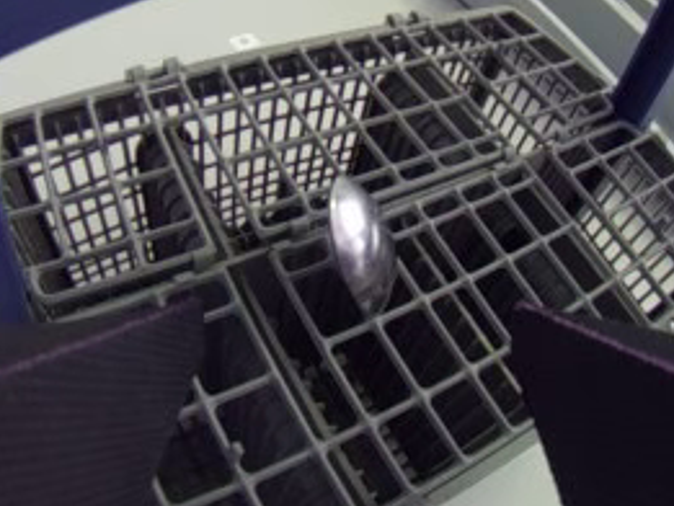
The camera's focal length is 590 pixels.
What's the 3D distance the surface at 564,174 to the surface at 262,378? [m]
0.117 m.

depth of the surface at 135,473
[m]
0.085 m.

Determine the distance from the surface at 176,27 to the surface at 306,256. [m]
0.286 m.

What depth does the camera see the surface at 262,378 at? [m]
0.129 m.

